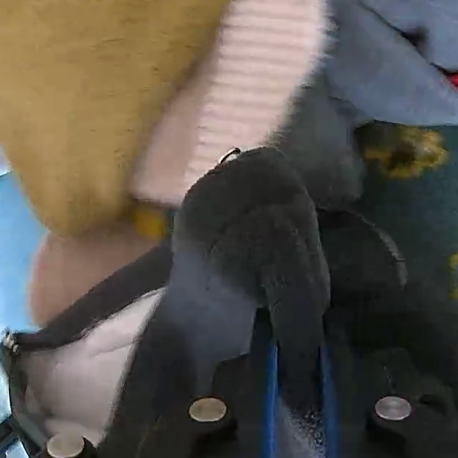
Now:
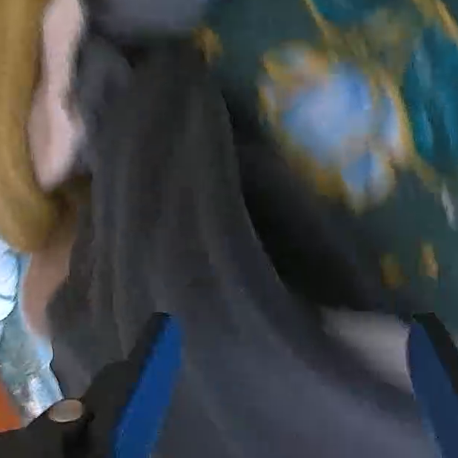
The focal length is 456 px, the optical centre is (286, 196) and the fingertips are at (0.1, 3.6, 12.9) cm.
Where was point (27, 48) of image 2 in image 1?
[197, 25]
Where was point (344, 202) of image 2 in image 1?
out of view
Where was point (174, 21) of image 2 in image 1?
[422, 121]
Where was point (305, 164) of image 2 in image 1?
out of view
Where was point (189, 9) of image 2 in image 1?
[451, 120]
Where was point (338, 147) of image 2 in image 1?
out of view
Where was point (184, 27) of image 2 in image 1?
[418, 122]
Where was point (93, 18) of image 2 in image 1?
[335, 61]
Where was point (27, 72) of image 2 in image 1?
[183, 57]
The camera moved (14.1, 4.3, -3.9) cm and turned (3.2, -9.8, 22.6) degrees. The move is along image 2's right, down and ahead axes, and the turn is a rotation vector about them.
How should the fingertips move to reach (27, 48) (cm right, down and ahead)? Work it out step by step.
Match in image 1: (197, 25)
Lens distortion: too large to triangulate
Estimated depth ≈ 25.9 cm
Right of the camera ≈ -17.4 cm
Down from the camera ≈ -9.9 cm
Offset = (right, down, depth) − fingertips = (-17.4, -9.9, 25.9) − (0.1, 3.6, 12.9) = (-17.5, -13.5, 13.0) cm
Would the fingertips close on that exact spot? no
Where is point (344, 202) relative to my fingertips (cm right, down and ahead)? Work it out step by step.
Match in image 1: out of view, so can't triangulate
Estimated depth ≈ 20.1 cm
Right of the camera = (x − centre x) × depth ÷ focal length = (344 − 286) × 20.1 ÷ 456 = 2.6 cm
Down from the camera = (y − centre y) × depth ÷ focal length = (202 − 196) × 20.1 ÷ 456 = 0.3 cm
Offset = (right, down, depth) − fingertips = (2.6, 0.3, 20.1) − (0.1, 3.6, 12.9) = (2.5, -3.3, 7.2) cm
Would the fingertips close on that exact spot? no
